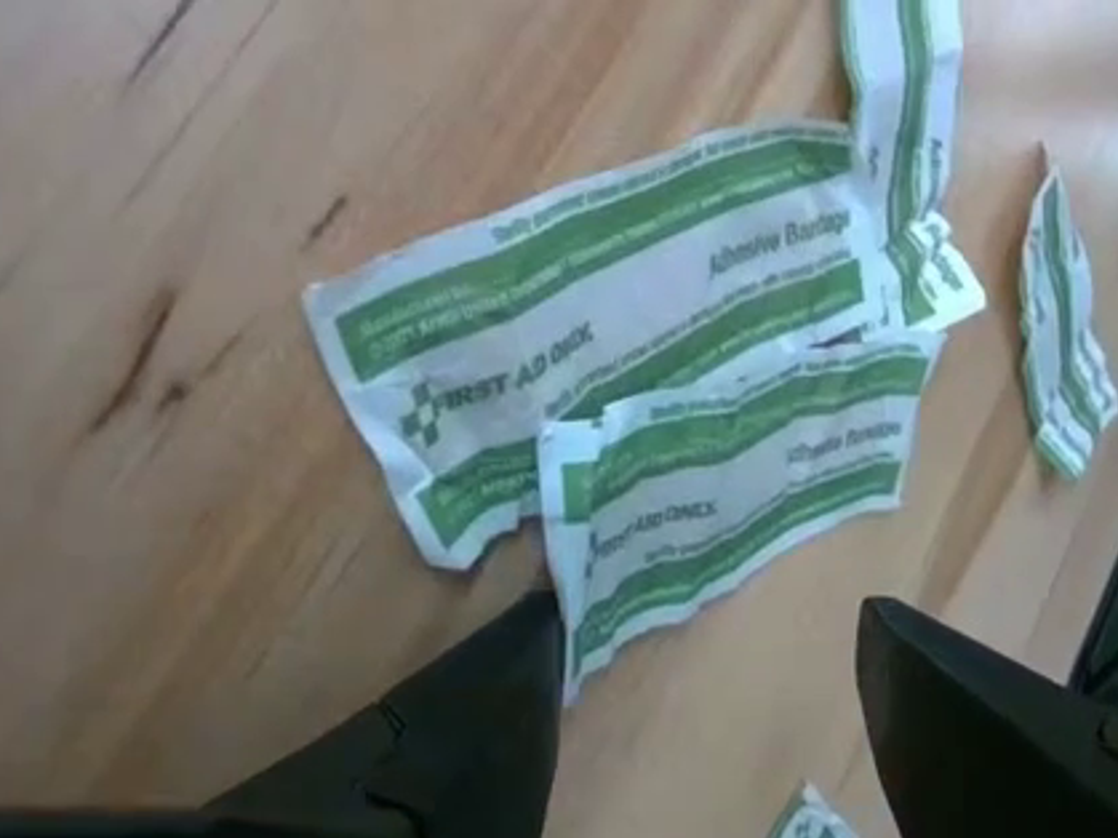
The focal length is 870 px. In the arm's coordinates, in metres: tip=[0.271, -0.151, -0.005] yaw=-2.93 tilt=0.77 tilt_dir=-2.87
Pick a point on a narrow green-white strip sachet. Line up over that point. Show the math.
Narrow green-white strip sachet: at (713, 471)
Where the gripper would land: (649, 612)
Offset right in the picture: about 0.010 m
Offset up in the picture: about 0.018 m
Picture right, in the arm's axes = (cos(yaw), sin(yaw)) = (cos(-2.93), sin(-2.93)) = (-0.978, -0.210)
Picture up, in the arm's axes = (-sin(yaw), cos(yaw)) = (0.210, -0.978)
Move = offset right * picture right + offset up * picture up = 0.010 * (-0.978, -0.210) + 0.018 * (0.210, -0.978) = (-0.006, -0.020) m
New position = tip + move = (0.271, -0.151) + (-0.006, -0.020) = (0.265, -0.171) m
Distance to move = sqrt((-0.006)^2 + (-0.020)^2) = 0.021 m
Lined up before moving (within 0.02 m)? 0.021 >= 0.02, so no
